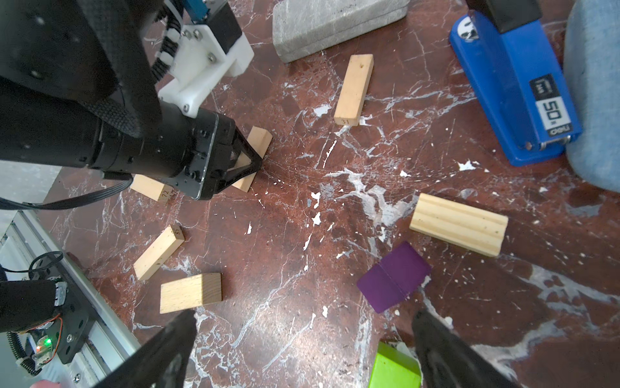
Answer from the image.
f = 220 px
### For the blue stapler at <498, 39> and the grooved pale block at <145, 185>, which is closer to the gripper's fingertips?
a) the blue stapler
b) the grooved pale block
a

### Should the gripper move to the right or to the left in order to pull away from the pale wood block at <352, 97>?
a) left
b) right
a

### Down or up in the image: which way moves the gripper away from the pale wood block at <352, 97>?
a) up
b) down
b

